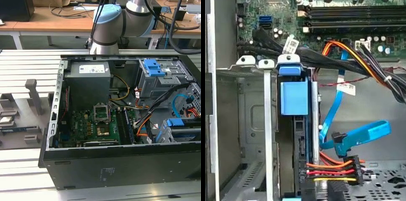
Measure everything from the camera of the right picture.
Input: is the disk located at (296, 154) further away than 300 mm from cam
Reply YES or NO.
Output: NO
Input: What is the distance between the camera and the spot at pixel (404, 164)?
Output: 368 mm
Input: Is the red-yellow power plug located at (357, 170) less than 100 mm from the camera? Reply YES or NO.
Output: NO
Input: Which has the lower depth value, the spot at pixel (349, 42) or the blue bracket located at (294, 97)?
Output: the blue bracket located at (294, 97)
